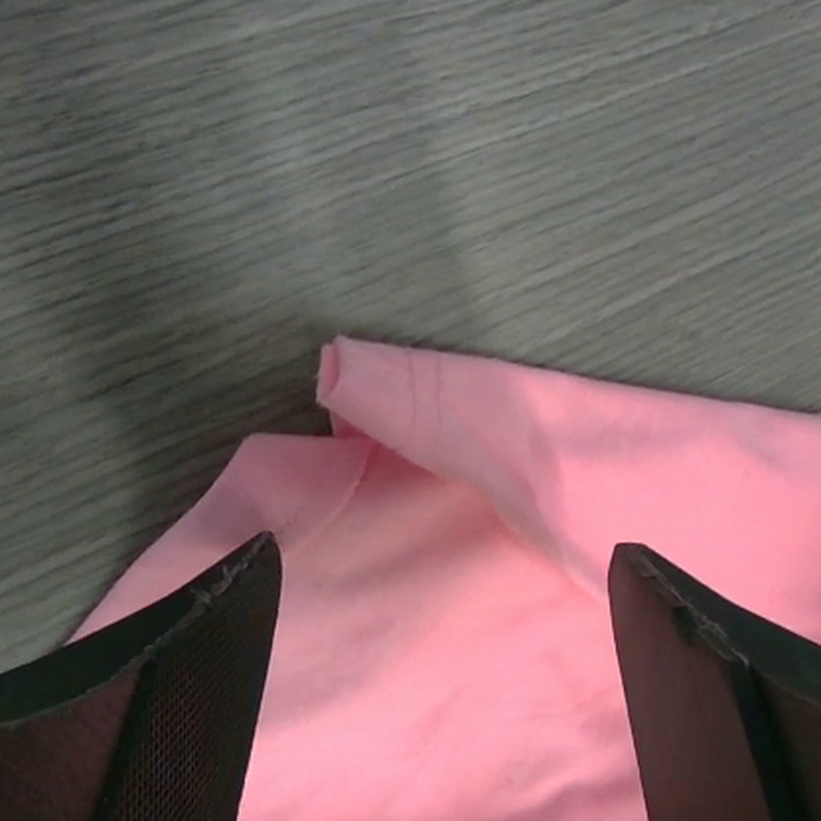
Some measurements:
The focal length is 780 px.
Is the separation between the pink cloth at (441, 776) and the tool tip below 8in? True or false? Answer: true
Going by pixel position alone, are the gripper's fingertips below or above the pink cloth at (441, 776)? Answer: above
